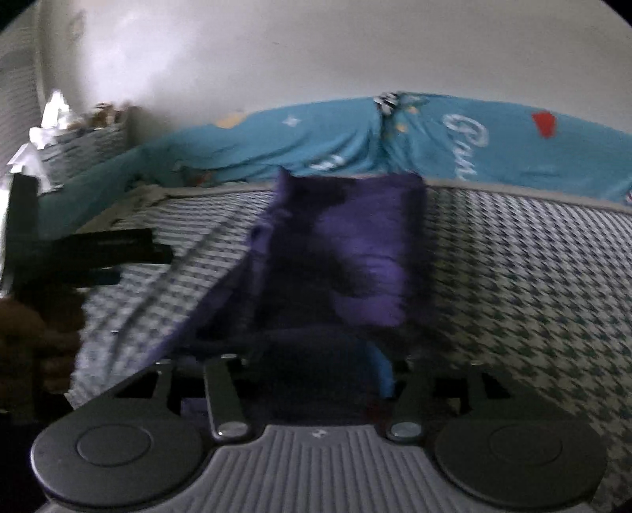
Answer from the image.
Q: How much distance separates the camera from the spot at pixel (545, 194), in mm? A rough figure will do.
A: approx. 411mm
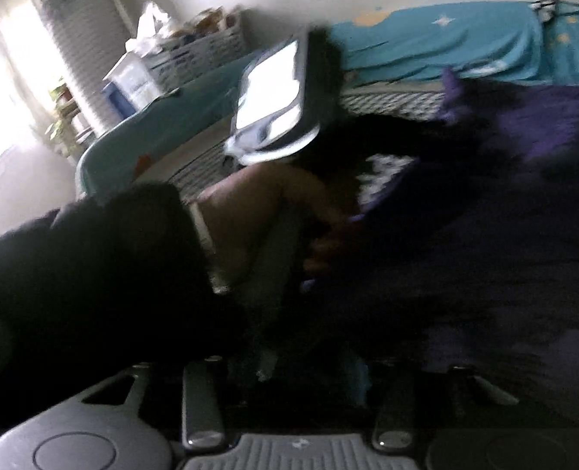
Q: How much distance separates the camera from the spot at pixel (304, 219), in mm? A rough figure will do.
A: approx. 208mm
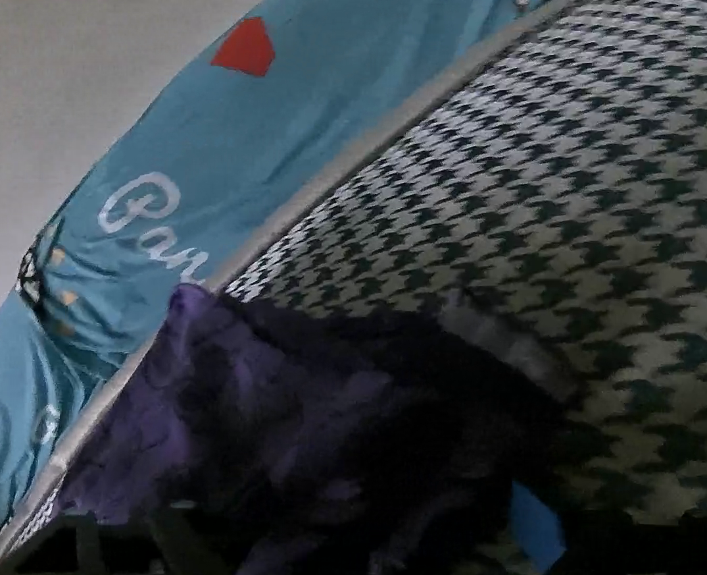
Q: How much distance separates the camera from the spot at pixel (636, 101), in mm? A rough figure will do.
A: approx. 231mm
